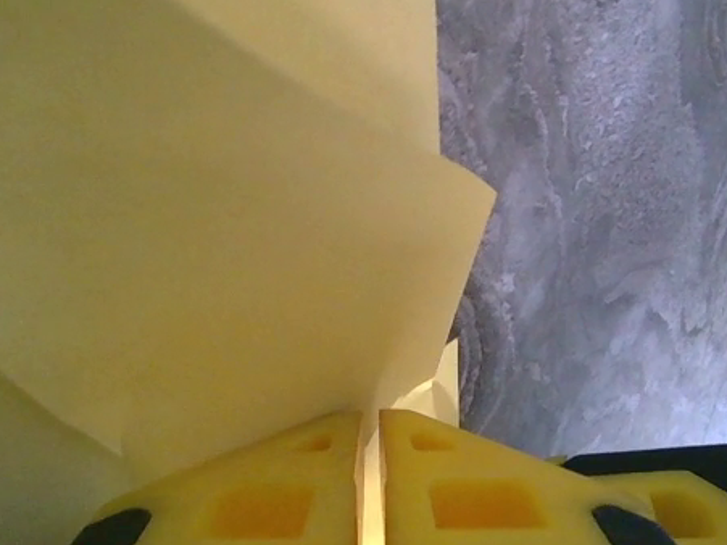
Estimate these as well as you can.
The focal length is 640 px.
**Relative to the TCP, is the yellow paper at pixel x=199, y=255 off to the right? Reply YES or NO.**
NO

**Can you tell how far the yellow paper at pixel x=199, y=255 is from the camera?**
6.7 cm

**In the end effector's frame, what's the up/down move from the current aim to the yellow paper at pixel x=199, y=255?**
3.8 cm up

